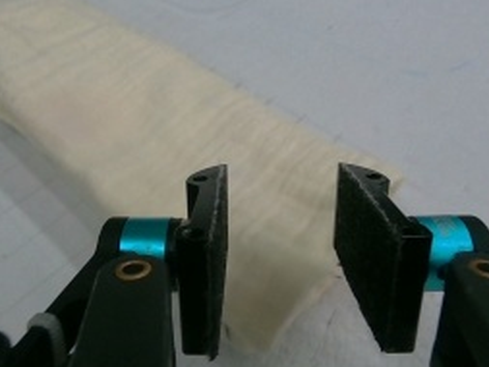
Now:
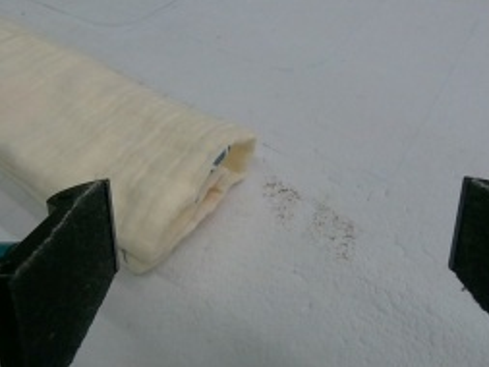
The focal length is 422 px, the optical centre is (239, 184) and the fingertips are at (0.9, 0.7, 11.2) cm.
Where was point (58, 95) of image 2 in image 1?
[149, 107]
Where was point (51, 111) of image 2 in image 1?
[140, 129]
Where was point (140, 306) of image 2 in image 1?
out of view
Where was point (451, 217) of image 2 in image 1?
out of view
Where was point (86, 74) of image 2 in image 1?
[179, 78]
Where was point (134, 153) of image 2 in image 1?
[244, 199]
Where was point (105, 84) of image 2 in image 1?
[202, 93]
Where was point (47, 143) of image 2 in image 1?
[136, 175]
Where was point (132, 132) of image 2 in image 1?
[239, 168]
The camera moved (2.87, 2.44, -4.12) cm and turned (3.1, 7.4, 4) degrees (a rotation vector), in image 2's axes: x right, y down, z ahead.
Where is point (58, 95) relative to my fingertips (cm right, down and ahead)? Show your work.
Match in image 1: (149, 107)
Lens distortion: small
With the camera's turn undone = (149, 107) rotated by (-3.1, -7.4, -4) degrees = (86, 137)
Disparity in y = 137 - 95 = 42 px
Pixels from centre = 137 - 184 = -47 px
Depth = (focal length * move down - pixels from centre * move ahead) / disparity = (422 * 2.44 - (-47) * (-4.12)) / 42 = (1029.68 - 193.64) / 42 = 836.04 / 42 = 19.9 cm
Right of the camera = (x - centre x) * depth / focal length = (58 - 239) * 19.9 / 422 = -8.5 cm
Down from the camera = (y - centre y) * depth / focal length = (95 - 184) * 19.9 / 422 = -4.2 cm
Offset = (right, down, depth) - fingertips = (-8.5, -4.2, 19.9) - (0.9, 0.7, 11.2) = (-9.4, -4.9, 8.7) cm
If I closed now, would that point be between the fingertips? no
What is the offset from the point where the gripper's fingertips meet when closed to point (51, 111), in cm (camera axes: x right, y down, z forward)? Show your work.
Match in image 1: (140, 129)
Lens distortion: small
With the camera's turn undone = (140, 129) rotated by (-3.1, -7.4, -4) degrees = (78, 160)
Disparity in y = 160 - 111 = 49 px
Pixels from centre = 160 - 184 = -24 px
Depth = (focal length * move down - pixels from centre * move ahead) / disparity = (422 * 2.44 - (-24) * (-4.12)) / 49 = (1029.68 - 98.88) / 49 = 930.8 / 49 = 19.0 cm
Right of the camera = (x - centre x) * depth / focal length = (51 - 239) * 19.0 / 422 = -8.5 cm
Down from the camera = (y - centre y) * depth / focal length = (111 - 184) * 19.0 / 422 = -3.3 cm
Offset = (right, down, depth) - fingertips = (-8.5, -3.3, 19.0) - (0.9, 0.7, 11.2) = (-9.4, -4.0, 7.8) cm
If I closed now, would that point be between the fingertips? no
